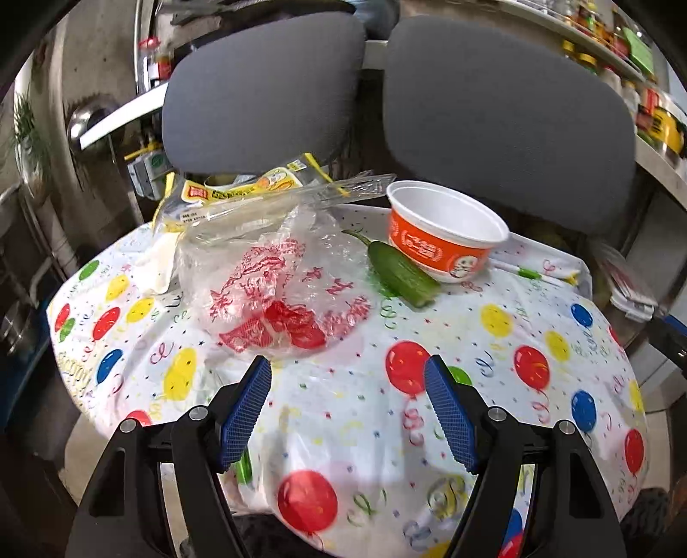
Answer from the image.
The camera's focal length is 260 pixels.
balloon-print tablecloth position in the image: (493,386)
pixel (132,282) range from camera: 266 millimetres
yellow wrapper (x, y): (241,189)
the orange-and-white paper bowl depth (from camera): 216 millimetres
